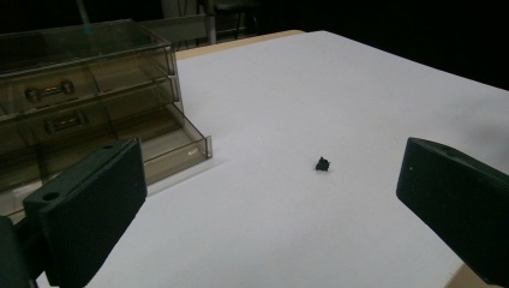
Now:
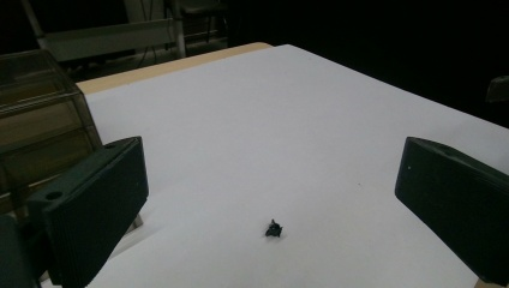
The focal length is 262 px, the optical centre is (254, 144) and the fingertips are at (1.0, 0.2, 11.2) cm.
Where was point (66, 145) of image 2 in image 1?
[154, 89]
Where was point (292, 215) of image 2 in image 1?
[337, 157]
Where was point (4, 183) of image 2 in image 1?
[100, 117]
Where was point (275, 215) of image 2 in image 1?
[323, 155]
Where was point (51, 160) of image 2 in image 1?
[141, 101]
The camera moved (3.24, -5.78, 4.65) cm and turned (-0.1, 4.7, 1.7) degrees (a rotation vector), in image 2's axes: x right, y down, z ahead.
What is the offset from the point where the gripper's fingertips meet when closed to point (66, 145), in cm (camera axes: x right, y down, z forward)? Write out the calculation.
Match in image 1: (154, 89)
Lens distortion: small
With the camera's turn undone = (154, 89) rotated by (0.1, -4.7, -1.7) degrees = (127, 90)
Shift in x = 127 - 66 = 61 px
Pixels from centre = 127 - 254 = -127 px
Depth = (focal length * move right - pixels from centre * move ahead) / shift = (262 * 3.24 - (-127) * 4.65) / 61 = (848.88 - (-590.55)) / 61 = 1439.43 / 61 = 23.6 cm
Right of the camera ~ -17.2 cm
Down from the camera ~ 0.1 cm
From the fingertips = (right, down, depth) - fingertips = (-17.2, 0.1, 23.6) - (1.0, 0.2, 11.2) = (-18.2, -0.1, 12.4) cm
Is that point where the fingertips would close? no
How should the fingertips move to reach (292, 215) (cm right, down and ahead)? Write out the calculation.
Match in image 1: (337, 157)
Lens distortion: small
With the camera's turn undone = (337, 157) rotated by (0.1, -4.7, -1.7) degrees = (314, 154)
Shift in y = 154 - 215 = -61 px
Pixels from centre = 154 - 144 = 10 px
Depth = (focal length * move down - pixels from centre * move ahead) / shift = (262 * (-5.78) - 10 * 4.65) / (-61) = (-1514.36 - 46.5) / (-61) = -1560.86 / (-61) = 25.6 cm
Right of the camera = (x - centre x) * depth / focal length = (292 - 254) * 25.6 / 262 = 3.7 cm
Down from the camera = (y - centre y) * depth / focal length = (215 - 144) * 25.6 / 262 = 6.9 cm
From the fingertips = (right, down, depth) - fingertips = (3.7, 6.9, 25.6) - (1.0, 0.2, 11.2) = (2.7, 6.7, 14.4) cm
Is that point where the fingertips would close? no
